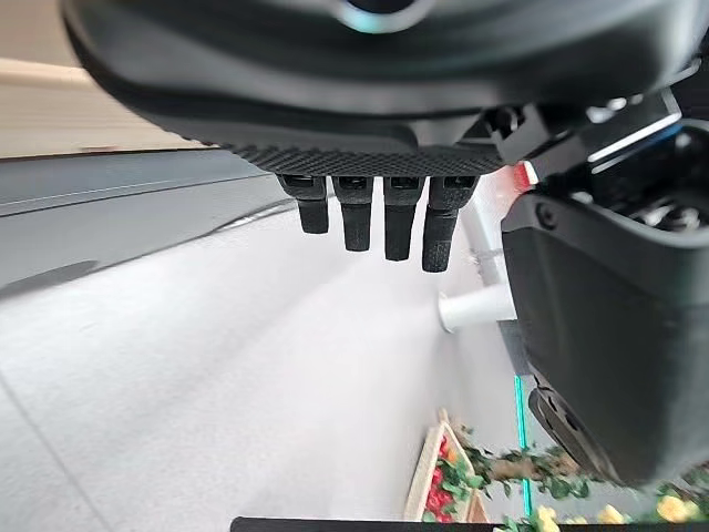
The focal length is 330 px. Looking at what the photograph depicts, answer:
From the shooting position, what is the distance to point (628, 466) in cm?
7.0

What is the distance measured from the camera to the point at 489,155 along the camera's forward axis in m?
0.074

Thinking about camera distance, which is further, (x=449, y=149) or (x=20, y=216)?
(x=20, y=216)

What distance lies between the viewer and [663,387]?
5.7 centimetres

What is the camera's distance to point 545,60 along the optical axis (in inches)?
1.73

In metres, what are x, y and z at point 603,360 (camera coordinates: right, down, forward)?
(0.044, 0.016, 0.064)

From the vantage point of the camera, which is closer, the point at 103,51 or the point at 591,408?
the point at 103,51

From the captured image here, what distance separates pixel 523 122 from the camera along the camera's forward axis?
0.181 feet

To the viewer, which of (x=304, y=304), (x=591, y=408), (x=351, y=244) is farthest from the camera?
(x=304, y=304)

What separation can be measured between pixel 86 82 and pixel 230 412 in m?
0.675

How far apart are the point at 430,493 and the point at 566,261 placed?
4.839 feet

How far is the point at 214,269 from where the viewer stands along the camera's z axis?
0.757 metres

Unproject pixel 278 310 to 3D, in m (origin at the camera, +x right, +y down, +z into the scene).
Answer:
(-0.240, 0.085, 0.875)

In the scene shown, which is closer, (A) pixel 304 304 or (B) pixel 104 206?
(B) pixel 104 206

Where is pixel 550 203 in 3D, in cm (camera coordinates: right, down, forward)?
(3.2, -1.3, 6.0)

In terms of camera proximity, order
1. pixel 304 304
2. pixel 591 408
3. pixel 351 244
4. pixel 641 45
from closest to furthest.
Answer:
pixel 641 45, pixel 591 408, pixel 351 244, pixel 304 304

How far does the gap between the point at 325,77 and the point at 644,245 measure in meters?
0.053

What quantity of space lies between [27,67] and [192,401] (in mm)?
629

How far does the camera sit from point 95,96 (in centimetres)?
14.8

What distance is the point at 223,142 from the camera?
66 millimetres

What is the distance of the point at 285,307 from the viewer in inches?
35.37
